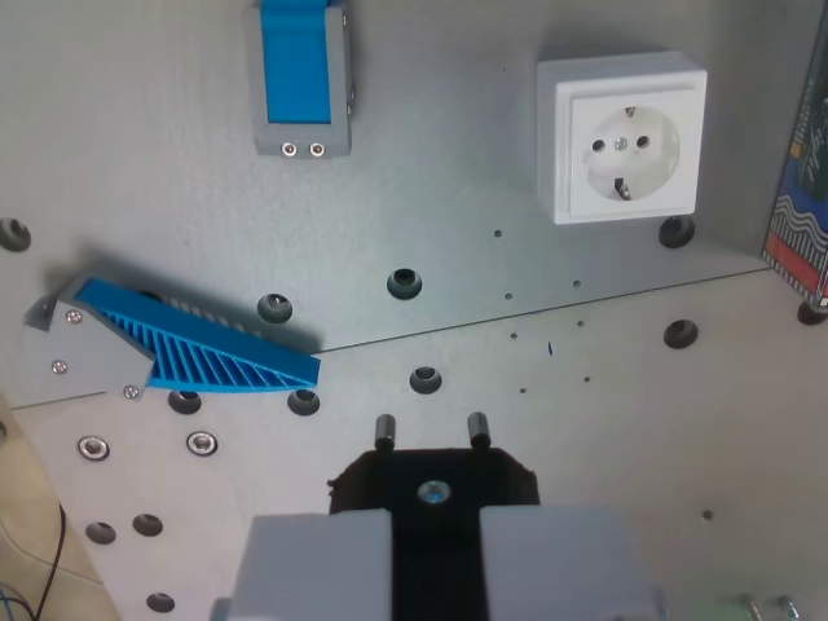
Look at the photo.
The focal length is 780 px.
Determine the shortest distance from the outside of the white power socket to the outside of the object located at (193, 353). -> 145 millimetres.
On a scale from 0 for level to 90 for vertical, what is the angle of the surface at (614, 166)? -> 8°.
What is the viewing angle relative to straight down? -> 28°.
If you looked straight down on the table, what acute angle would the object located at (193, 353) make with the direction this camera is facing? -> 65°.
